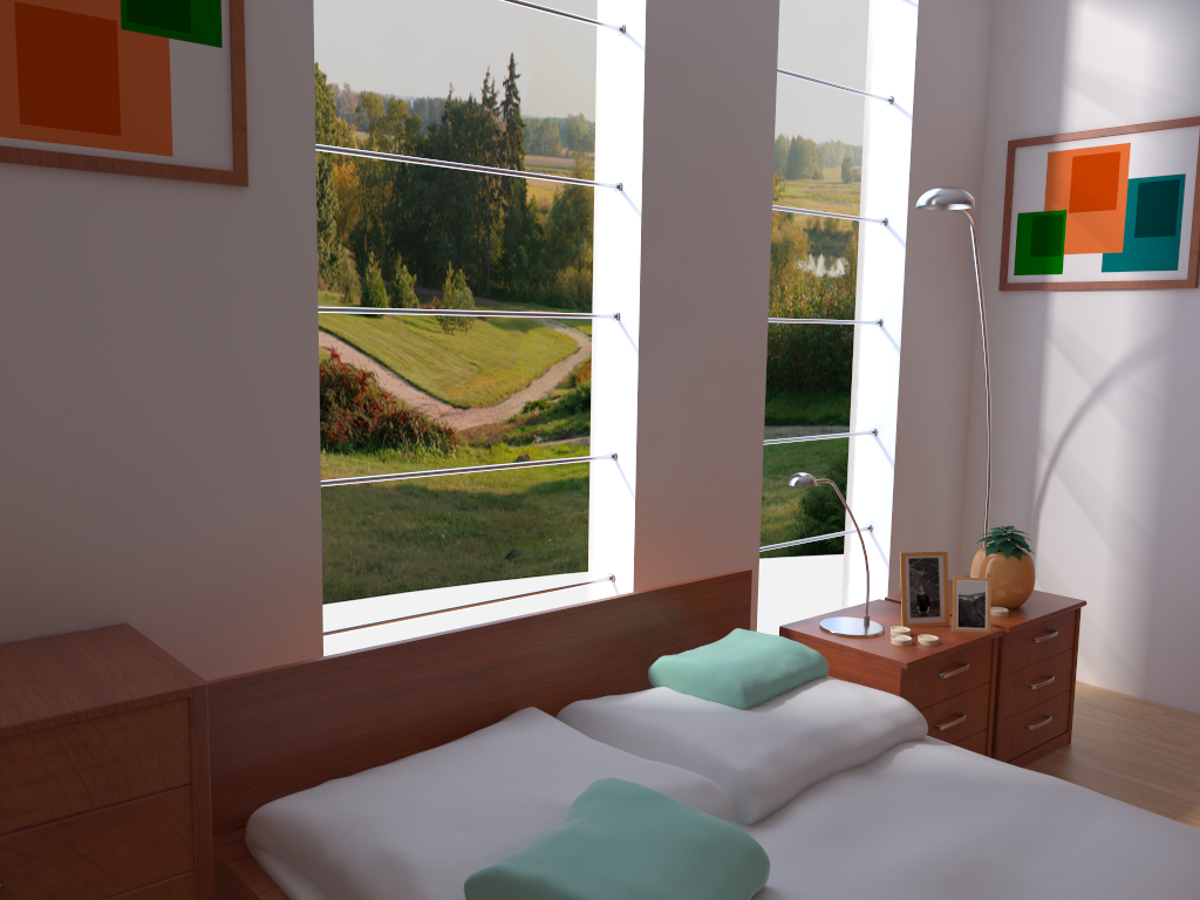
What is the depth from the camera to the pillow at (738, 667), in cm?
235.1
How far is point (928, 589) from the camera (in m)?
2.675
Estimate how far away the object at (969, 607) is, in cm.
264.8
